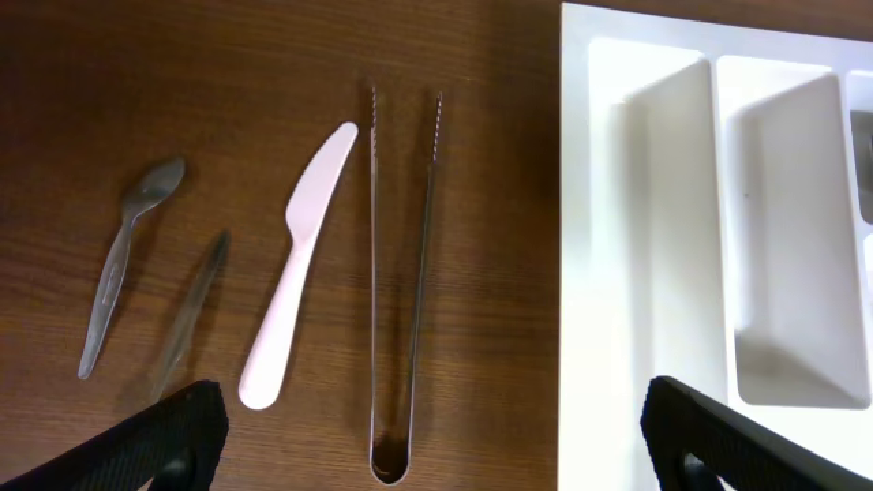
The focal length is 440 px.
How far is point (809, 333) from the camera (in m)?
0.262
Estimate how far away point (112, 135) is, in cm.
25.9
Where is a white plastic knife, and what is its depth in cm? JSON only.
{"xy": [310, 198], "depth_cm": 26.2}
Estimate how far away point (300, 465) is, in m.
0.238
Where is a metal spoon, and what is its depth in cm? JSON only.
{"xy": [161, 179], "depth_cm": 25.6}
